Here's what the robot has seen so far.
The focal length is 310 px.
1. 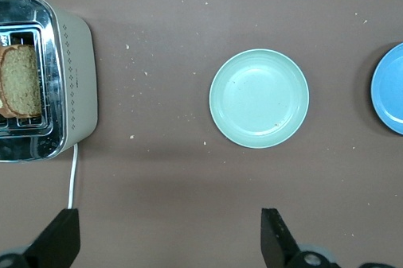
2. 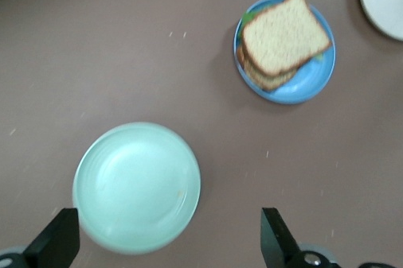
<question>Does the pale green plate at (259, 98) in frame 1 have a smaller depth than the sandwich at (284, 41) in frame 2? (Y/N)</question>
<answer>N</answer>
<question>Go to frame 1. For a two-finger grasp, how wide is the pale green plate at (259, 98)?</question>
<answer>20.0 cm</answer>
